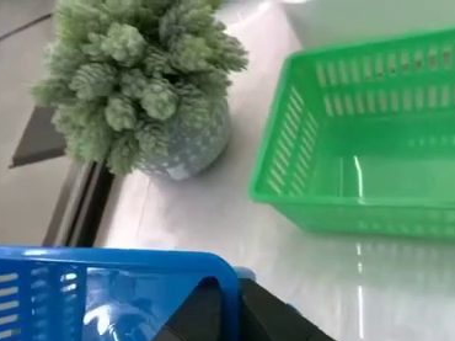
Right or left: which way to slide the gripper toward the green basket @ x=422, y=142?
I'm going with right.
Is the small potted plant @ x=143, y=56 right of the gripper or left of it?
The small potted plant @ x=143, y=56? left.
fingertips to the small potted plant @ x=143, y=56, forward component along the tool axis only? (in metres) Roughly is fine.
It's 0.17 metres.
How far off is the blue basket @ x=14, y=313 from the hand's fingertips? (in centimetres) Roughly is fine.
I estimate 11 centimetres.
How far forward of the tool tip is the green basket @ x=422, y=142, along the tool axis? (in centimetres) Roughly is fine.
Looks like 15 centimetres.
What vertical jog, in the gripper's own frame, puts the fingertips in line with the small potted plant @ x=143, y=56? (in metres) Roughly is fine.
Shift 0.07 metres up.
